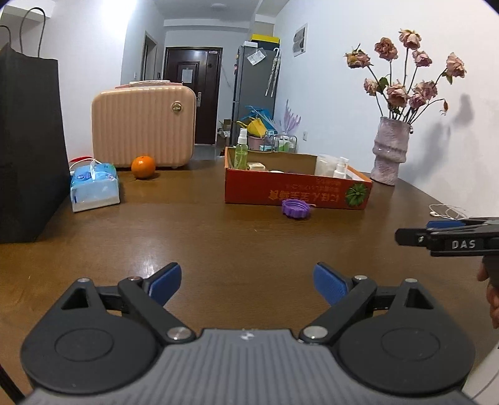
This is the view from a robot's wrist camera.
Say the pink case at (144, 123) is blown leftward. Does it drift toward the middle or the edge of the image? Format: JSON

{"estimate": "the edge"}

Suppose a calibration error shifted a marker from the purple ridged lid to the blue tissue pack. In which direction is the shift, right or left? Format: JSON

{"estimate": "left"}

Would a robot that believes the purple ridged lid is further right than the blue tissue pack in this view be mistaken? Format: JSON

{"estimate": "no"}

